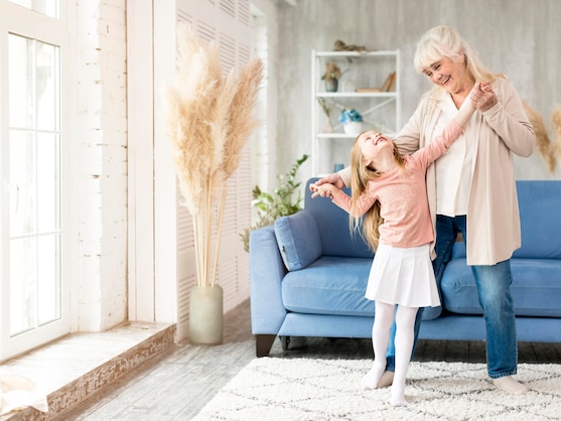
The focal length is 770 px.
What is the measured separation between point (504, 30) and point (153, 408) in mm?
4898

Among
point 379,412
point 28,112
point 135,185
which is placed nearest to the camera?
point 379,412

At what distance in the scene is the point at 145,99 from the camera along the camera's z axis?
13.4ft

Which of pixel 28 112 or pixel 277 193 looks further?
pixel 277 193

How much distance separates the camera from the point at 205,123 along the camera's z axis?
12.7 ft

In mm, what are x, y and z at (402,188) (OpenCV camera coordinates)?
(470, -84, 2975)

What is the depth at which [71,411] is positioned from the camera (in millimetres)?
2903

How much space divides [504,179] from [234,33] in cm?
271

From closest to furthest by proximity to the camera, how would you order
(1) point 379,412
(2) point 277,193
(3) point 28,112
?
(1) point 379,412, (3) point 28,112, (2) point 277,193

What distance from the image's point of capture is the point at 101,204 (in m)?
3.80

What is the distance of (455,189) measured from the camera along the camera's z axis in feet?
9.64

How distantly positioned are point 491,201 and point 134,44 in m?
2.14

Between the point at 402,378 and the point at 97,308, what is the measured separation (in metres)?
1.63

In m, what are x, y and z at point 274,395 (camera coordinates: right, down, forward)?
(-0.02, 0.72, 3.02)

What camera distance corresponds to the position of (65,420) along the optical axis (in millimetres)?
2793

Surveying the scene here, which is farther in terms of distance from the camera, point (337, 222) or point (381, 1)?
point (381, 1)

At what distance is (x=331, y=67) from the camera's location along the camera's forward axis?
6.47m

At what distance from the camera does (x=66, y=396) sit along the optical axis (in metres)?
2.89

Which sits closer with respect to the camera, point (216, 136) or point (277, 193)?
point (216, 136)

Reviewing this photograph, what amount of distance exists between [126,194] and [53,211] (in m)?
0.51

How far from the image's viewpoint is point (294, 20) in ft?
22.5

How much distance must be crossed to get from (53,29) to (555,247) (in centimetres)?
271

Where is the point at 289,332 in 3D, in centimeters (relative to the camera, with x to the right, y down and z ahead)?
(4, 58, 367)
